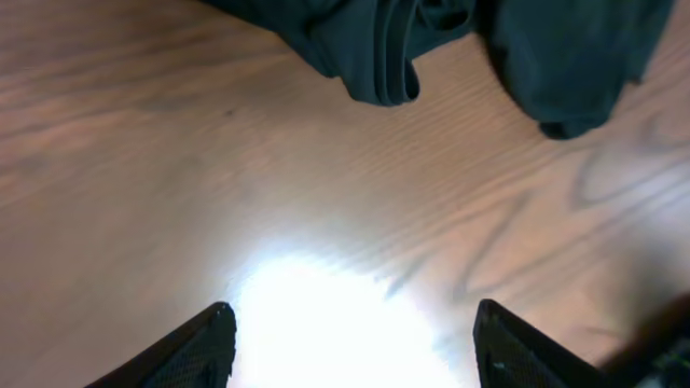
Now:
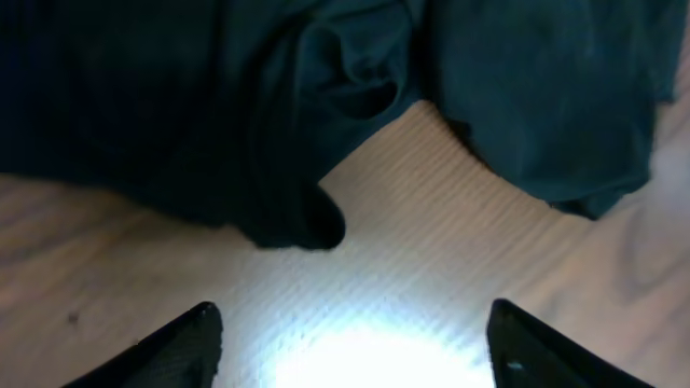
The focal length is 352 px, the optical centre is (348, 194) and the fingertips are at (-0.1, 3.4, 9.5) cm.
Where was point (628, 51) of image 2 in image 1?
[618, 36]
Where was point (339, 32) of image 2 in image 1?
out of view
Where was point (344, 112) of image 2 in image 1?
[432, 23]
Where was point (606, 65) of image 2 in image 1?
[601, 41]
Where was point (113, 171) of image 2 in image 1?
[288, 19]
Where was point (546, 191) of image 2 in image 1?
[542, 111]
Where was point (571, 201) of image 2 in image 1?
[556, 123]
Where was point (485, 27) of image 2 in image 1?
out of view
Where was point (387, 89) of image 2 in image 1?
[461, 15]
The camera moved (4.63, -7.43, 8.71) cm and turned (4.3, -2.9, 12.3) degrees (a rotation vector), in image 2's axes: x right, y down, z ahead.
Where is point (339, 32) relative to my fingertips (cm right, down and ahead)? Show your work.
Same point in image 1: out of view, so can't triangulate
Depth by eye ≈ 15.1 cm
Right of the camera = (x - centre x) * depth / focal length = (339 - 348) * 15.1 / 352 = -0.4 cm
Down from the camera = (y - centre y) * depth / focal length = (32 - 194) * 15.1 / 352 = -6.9 cm
Offset = (right, down, depth) - fingertips = (-0.4, -6.9, 15.1) - (-0.1, 3.4, 9.5) = (-0.3, -10.3, 5.6) cm
Between the fingers? no
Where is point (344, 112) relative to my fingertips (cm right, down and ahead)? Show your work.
Same point in image 1: (432, 23)
Lens distortion: small
With the camera's turn undone = (432, 23) rotated by (-4.3, 2.9, -12.3) degrees = (413, 38)
Disparity in y = 38 - 112 = -74 px
Pixels from centre = 38 - 194 = -156 px
Depth = (focal length * move down - pixels from centre * move ahead) / disparity = (352 * (-7.43) - (-156) * 8.71) / (-74) = (-2615.36 - (-1358.76)) / (-74) = -1256.6 / (-74) = 17.0 cm
Right of the camera = (x - centre x) * depth / focal length = (344 - 348) * 17.0 / 352 = -0.2 cm
Down from the camera = (y - centre y) * depth / focal length = (112 - 194) * 17.0 / 352 = -4.0 cm
Offset = (right, down, depth) - fingertips = (-0.2, -4.0, 17.0) - (-0.1, 3.4, 9.5) = (-0.1, -7.4, 7.5) cm
Between the fingers? no
